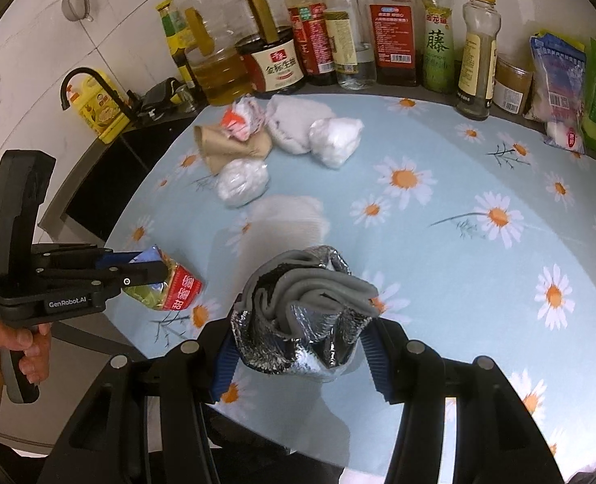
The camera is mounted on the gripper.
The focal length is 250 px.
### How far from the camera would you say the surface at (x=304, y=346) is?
That's 8.5 centimeters.

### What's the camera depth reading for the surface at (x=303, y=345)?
Looks like 8.4 centimeters.

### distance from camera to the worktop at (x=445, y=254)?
It's 18.3 centimeters away.

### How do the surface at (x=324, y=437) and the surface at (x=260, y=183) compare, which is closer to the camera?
The surface at (x=324, y=437) is closest.

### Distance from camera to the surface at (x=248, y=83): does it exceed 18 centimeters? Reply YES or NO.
YES

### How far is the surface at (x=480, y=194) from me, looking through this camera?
I'd estimate 19.8 centimeters.

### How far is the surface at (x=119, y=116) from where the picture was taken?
About 55.6 centimeters.

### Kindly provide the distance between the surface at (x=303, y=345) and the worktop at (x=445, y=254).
Roughly 15.8 centimeters in a straight line.

